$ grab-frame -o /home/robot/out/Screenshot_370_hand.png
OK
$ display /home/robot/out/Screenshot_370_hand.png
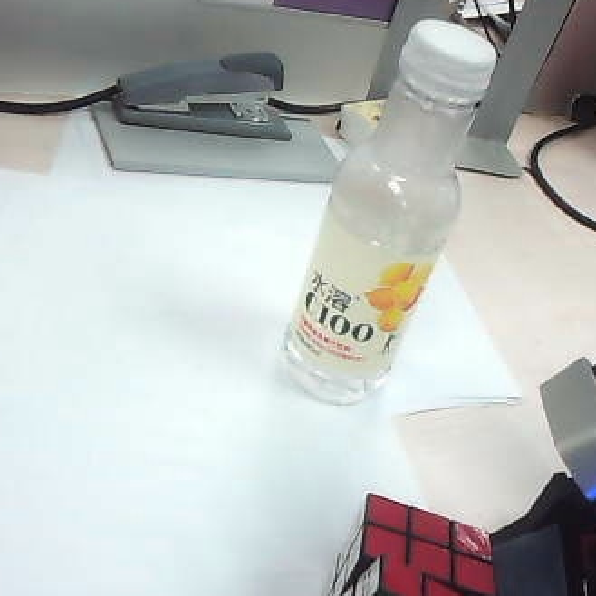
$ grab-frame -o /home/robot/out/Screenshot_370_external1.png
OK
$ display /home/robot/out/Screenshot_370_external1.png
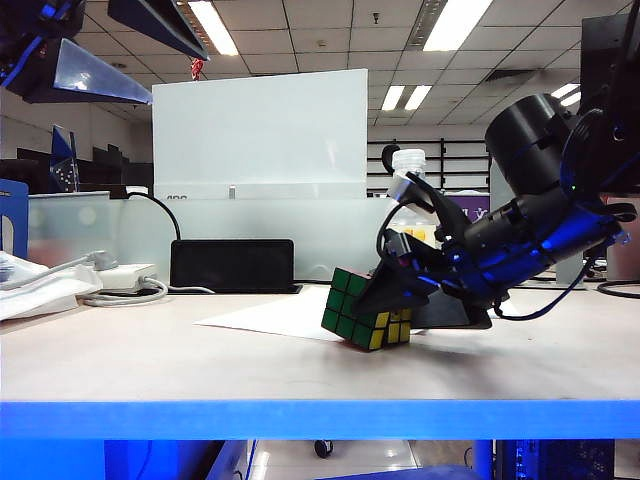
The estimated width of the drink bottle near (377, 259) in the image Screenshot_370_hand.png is 6.2 centimetres.
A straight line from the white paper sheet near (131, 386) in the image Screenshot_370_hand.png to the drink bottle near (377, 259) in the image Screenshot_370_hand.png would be 14.3 centimetres long.
